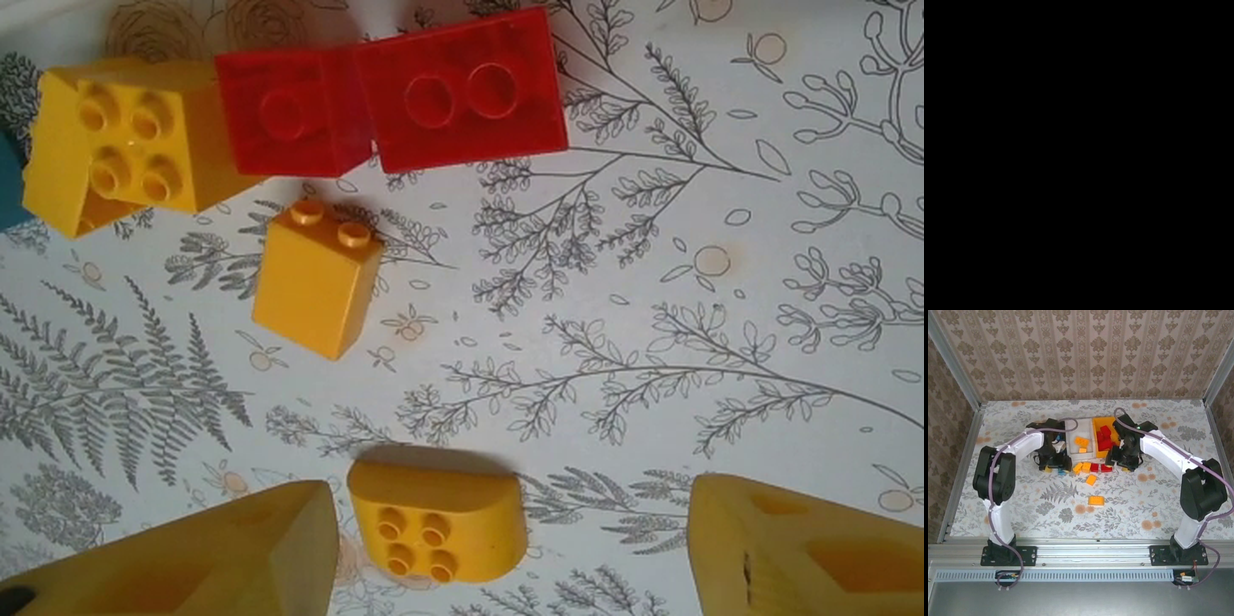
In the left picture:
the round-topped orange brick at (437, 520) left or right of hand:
left
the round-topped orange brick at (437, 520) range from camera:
0.217m
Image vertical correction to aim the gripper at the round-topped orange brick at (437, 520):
down
